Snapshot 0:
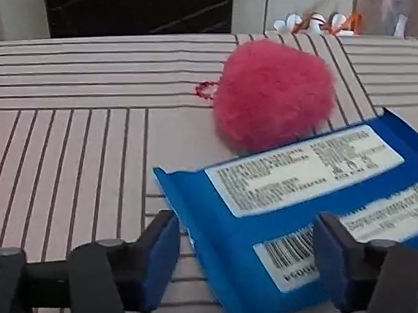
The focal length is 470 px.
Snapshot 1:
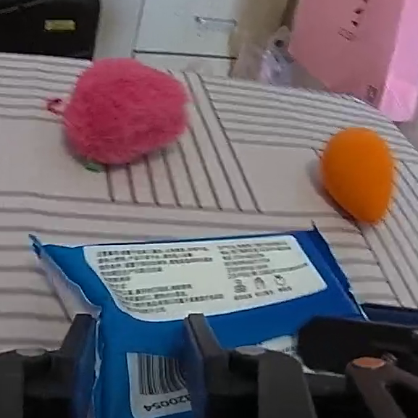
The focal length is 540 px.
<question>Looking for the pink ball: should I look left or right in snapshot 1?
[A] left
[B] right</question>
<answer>A</answer>
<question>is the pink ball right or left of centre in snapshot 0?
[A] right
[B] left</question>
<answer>A</answer>
